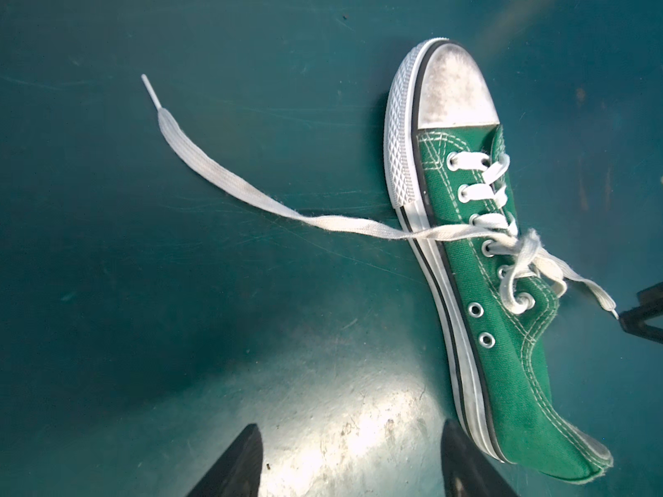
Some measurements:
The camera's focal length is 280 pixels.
What's the depth of the toe cap @ <453, 94> in this frame (centimeters)? Digits only.
15.9
Please report the distance between the lens and the surface at <216, 140>. (Unit: centimeters) Digits only.
15.2
Which lies at a shorter distance from the camera: the surface at <559, 132> or the surface at <214, 447>?
surface at <214, 447>
What depth would a depth sensor at the camera report for the surface at <202, 135> (centimeters)? Digits only.
15.0
Give me the direct distance from the toe cap @ <453, 94> to the surface at <644, 232>. (Unit: centimeters) Digits only.
32.3
